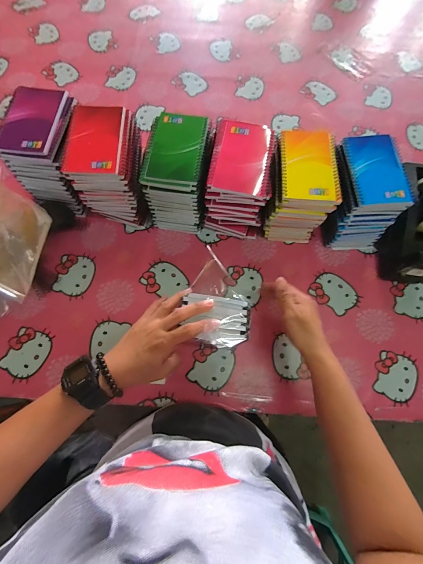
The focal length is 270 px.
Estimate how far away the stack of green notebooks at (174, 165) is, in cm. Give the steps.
Edge pixels: (180, 114), (167, 230)
Actual size ≈ 21.5 cm
Apparent size = √((180 − 167)² + (230 − 114)²) = 117 px
Distance from the camera = focal length × actual size ÷ apparent size = 270 × 21.5 ÷ 117 = 49.6 cm
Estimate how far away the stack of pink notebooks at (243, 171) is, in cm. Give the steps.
Edge pixels: (250, 122), (231, 236)
Actual size ≈ 21.0 cm
Apparent size = √((250 − 231)² + (236 − 122)²) = 116 px
Distance from the camera = focal length × actual size ÷ apparent size = 270 × 21.0 ÷ 116 = 48.9 cm
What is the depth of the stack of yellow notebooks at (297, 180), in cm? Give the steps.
Edge pixels: (314, 131), (298, 243)
Actual size ≈ 20.9 cm
Apparent size = √((314 − 298)² + (243 − 131)²) = 113 px
Distance from the camera = focal length × actual size ÷ apparent size = 270 × 20.9 ÷ 113 = 49.9 cm
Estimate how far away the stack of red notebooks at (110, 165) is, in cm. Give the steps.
Edge pixels: (94, 106), (108, 219)
Actual size ≈ 20.7 cm
Apparent size = √((108 − 94)² + (219 − 106)²) = 114 px
Distance from the camera = focal length × actual size ÷ apparent size = 270 × 20.7 ÷ 114 = 49.0 cm
